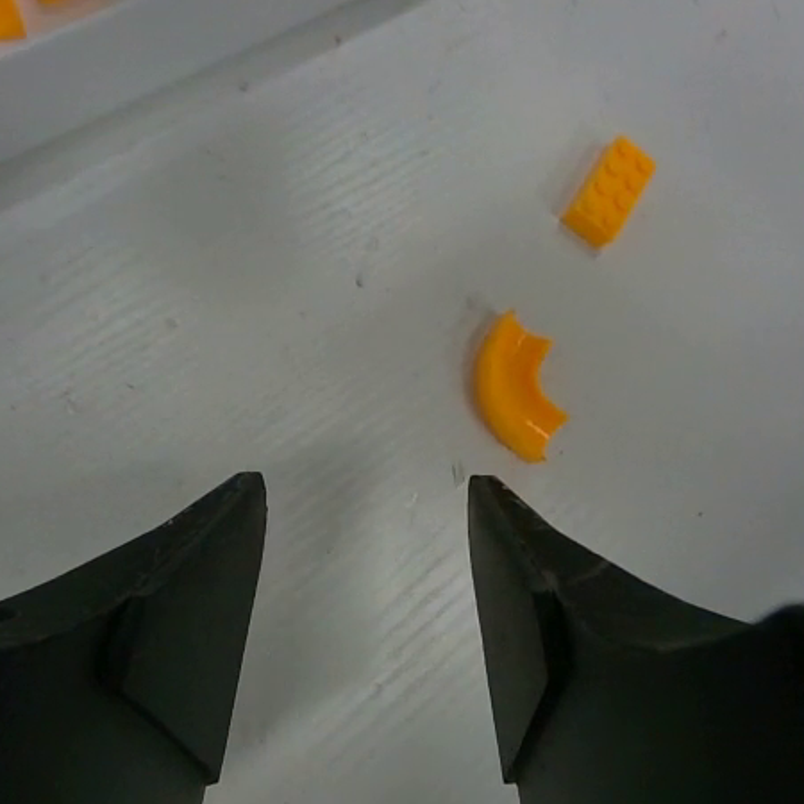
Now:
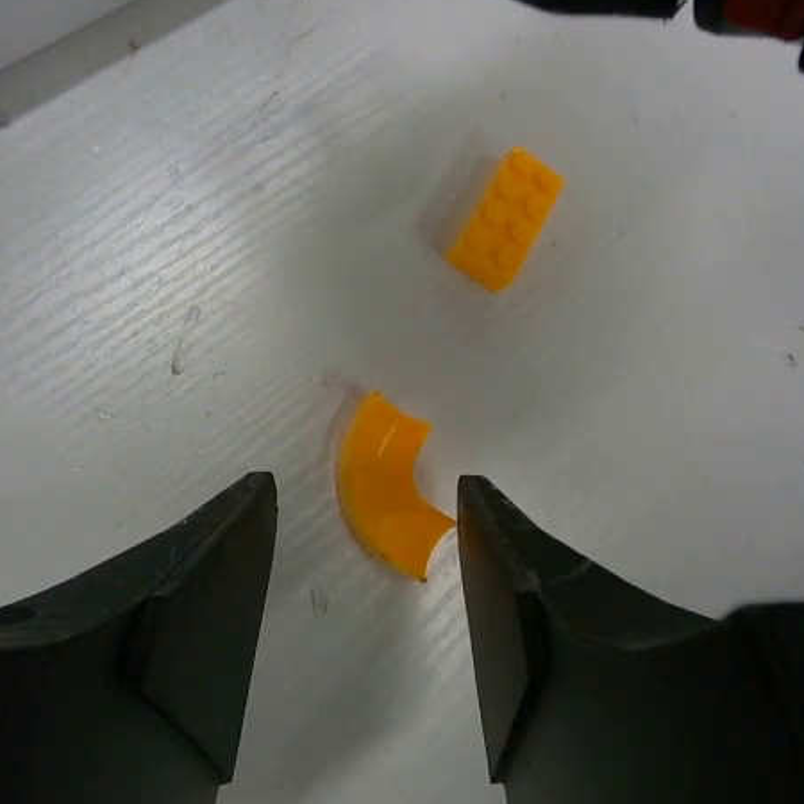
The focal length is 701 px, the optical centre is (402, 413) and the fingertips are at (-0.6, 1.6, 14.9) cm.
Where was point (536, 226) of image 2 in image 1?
[634, 197]
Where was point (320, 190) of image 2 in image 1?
[469, 158]
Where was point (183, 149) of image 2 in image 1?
[370, 119]
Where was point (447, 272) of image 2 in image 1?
[562, 230]
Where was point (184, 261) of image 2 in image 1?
[369, 202]
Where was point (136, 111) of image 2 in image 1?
[338, 88]
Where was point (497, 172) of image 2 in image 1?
[607, 154]
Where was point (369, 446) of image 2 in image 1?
[501, 354]
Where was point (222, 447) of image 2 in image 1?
[389, 346]
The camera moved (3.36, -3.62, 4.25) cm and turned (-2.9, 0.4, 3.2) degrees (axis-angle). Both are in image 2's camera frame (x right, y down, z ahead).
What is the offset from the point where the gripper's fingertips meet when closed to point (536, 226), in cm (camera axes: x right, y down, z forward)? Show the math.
In image 1: (634, 197)
Lens distortion: small
Corrected for the turn = (634, 197) rotated by (2.9, -0.4, -3.2) degrees = (619, 145)
Parallax in x = 619 - 536 = 83 px
Pixels from centre = 619 - 402 = 217 px
Depth = (focal length * move right - pixels from centre * move ahead) / parallax = (701 * 3.36 - 217 * 4.25) / 83 = (2355.36 - 922.25) / 83 = 1433.11 / 83 = 17.3 cm
Right of the camera = (x - centre x) * depth / focal length = (536 - 402) * 17.3 / 701 = 3.3 cm
Down from the camera = (y - centre y) * depth / focal length = (226 - 413) * 17.3 / 701 = -4.6 cm
Offset = (right, down, depth) - fingertips = (3.3, -4.6, 17.3) - (-0.6, 1.6, 14.9) = (3.9, -6.2, 2.4) cm
Between the fingers? no
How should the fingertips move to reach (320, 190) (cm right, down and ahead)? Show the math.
In image 1: (469, 158)
Lens distortion: small
Corrected for the turn = (469, 158) rotated by (2.9, -0.4, -3.2) degrees = (450, 114)
Parallax in x = 450 - 320 = 130 px
Pixels from centre = 450 - 402 = 48 px
Depth = (focal length * move right - pixels from centre * move ahead) / parallax = (701 * 3.36 - 48 * 4.25) / 130 = (2355.36 - 204) / 130 = 2151.36 / 130 = 16.5 cm
Right of the camera = (x - centre x) * depth / focal length = (320 - 402) * 16.5 / 701 = -1.9 cm
Down from the camera = (y - centre y) * depth / focal length = (190 - 413) * 16.5 / 701 = -5.2 cm
Offset = (right, down, depth) - fingertips = (-1.9, -5.2, 16.5) - (-0.6, 1.6, 14.9) = (-1.3, -6.8, 1.6) cm
Between the fingers? no
